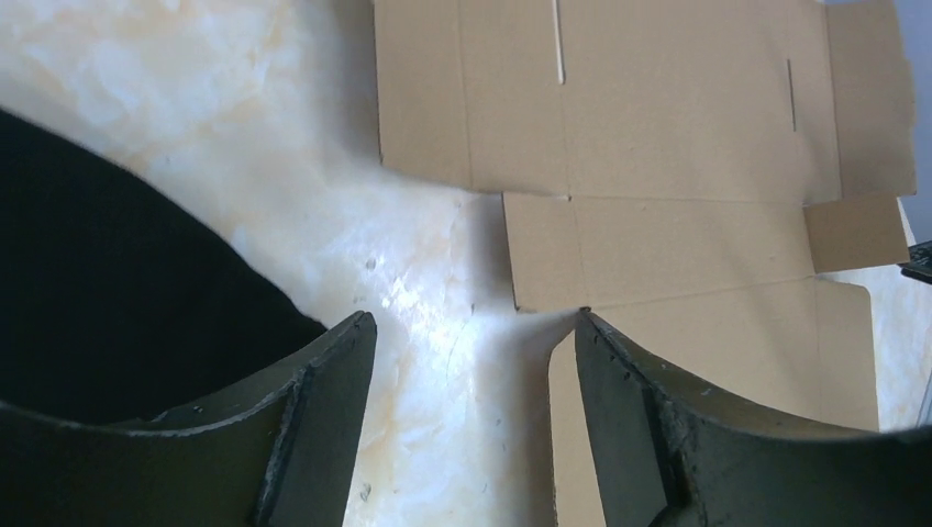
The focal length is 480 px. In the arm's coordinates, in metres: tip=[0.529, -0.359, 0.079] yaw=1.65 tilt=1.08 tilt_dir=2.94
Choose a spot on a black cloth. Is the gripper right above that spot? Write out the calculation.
Black cloth: at (111, 286)
Going straight down, the gripper lands at: (411, 326)
Error right in the image ≈ -0.100 m
Error up in the image ≈ 0.010 m
Image right, in the arm's axes = (cos(yaw), sin(yaw)) = (cos(1.65), sin(1.65)) = (-0.079, 0.997)
Image up, in the arm's axes = (-sin(yaw), cos(yaw)) = (-0.997, -0.079)
Move = error right × image right + error up × image up = -0.100 × (-0.079, 0.997) + 0.010 × (-0.997, -0.079) = (-0.002, -0.100) m
Target = tip + move = (0.529, -0.359) + (-0.002, -0.100) = (0.527, -0.459) m
Distance to move = √((-0.002)² + (-0.100)²) = 0.100 m
Lined up (within 0.02 m)? 0.100 ≥ 0.02, so no
